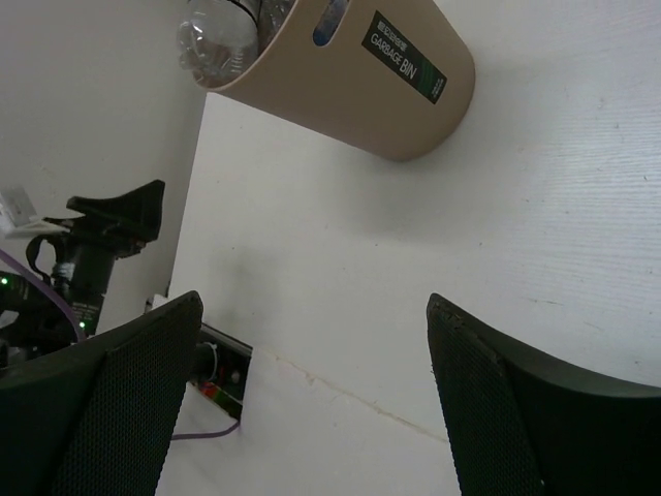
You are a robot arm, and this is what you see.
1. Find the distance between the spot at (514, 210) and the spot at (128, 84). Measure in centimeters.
81.4cm.
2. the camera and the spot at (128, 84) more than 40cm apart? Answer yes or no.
Yes.
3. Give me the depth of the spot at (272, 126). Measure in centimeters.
68.5cm.
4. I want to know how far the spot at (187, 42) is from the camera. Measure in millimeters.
298mm.
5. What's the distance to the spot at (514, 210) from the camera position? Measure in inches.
15.1in.
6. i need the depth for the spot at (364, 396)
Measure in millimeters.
478mm.
